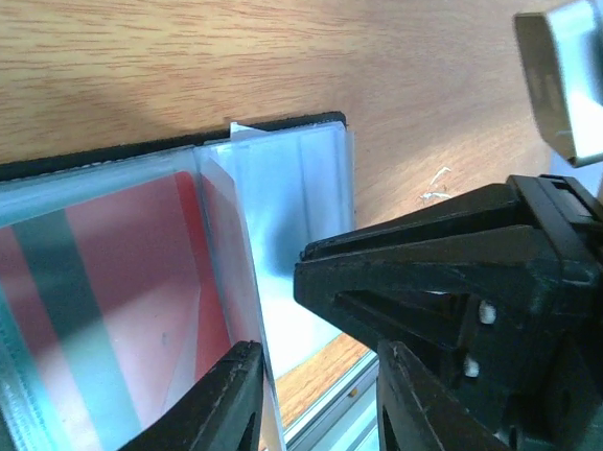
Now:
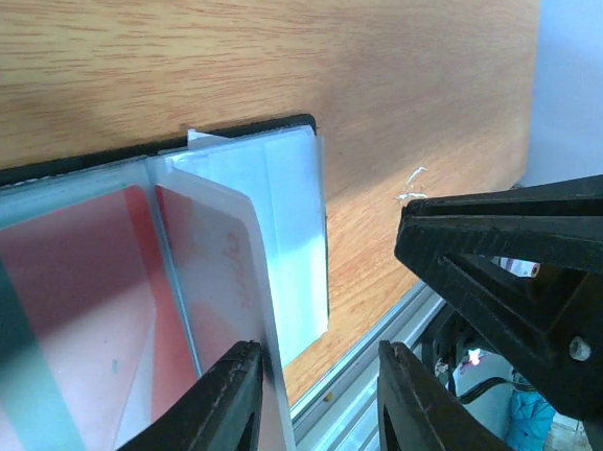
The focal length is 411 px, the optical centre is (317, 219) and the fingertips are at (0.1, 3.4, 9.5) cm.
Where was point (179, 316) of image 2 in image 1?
[220, 297]
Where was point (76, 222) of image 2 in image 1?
[134, 203]
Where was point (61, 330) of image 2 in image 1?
[118, 302]
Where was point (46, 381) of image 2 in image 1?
[106, 351]
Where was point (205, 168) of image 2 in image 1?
[246, 158]
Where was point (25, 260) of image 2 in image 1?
[92, 234]
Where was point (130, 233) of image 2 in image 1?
[180, 216]
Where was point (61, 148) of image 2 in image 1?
[120, 136]
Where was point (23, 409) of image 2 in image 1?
[87, 374]
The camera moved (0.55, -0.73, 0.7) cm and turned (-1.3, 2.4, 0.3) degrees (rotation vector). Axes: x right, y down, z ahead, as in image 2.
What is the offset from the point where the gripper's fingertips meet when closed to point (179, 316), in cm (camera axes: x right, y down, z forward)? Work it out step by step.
In image 1: (220, 297)
Lens distortion: small
Without the rotation = (220, 297) rotated by (1.3, -2.4, -0.3) degrees = (202, 289)
Shift in y = 289 - 316 = -27 px
Pixels from centre = 289 - 219 = 70 px
Depth = (focal length * move down - pixels from centre * move ahead) / shift = (411 * (-0.73) - 70 * 0.7) / (-27) = (-300.03 - 49) / (-27) = -349.03 / (-27) = 12.9 cm
Right of the camera = (x - centre x) * depth / focal length = (179 - 317) * 12.9 / 411 = -4.3 cm
Down from the camera = (y - centre y) * depth / focal length = (316 - 219) * 12.9 / 411 = 3.0 cm
From the fingertips = (right, down, depth) - fingertips = (-4.3, 3.0, 12.9) - (0.1, 3.4, 9.5) = (-4.4, -0.4, 3.4) cm
If I closed now, would that point be between the fingertips? no
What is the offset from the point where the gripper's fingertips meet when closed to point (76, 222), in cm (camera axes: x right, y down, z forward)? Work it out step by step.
In image 1: (134, 203)
Lens distortion: small
Without the rotation = (134, 203) rotated by (1.3, -2.4, -0.3) degrees = (113, 194)
Shift in x = 113 - 76 = 37 px
Pixels from centre = 113 - 317 = -204 px
Depth = (focal length * move right - pixels from centre * move ahead) / shift = (411 * 0.55 - (-204) * 0.7) / 37 = (226.05 - (-142.8)) / 37 = 368.85 / 37 = 10.0 cm
Right of the camera = (x - centre x) * depth / focal length = (76 - 317) * 10.0 / 411 = -5.9 cm
Down from the camera = (y - centre y) * depth / focal length = (222 - 219) * 10.0 / 411 = 0.1 cm
From the fingertips = (right, down, depth) - fingertips = (-5.9, 0.1, 10.0) - (0.1, 3.4, 9.5) = (-6.0, -3.3, 0.5) cm
If I closed now, would that point be between the fingertips? no
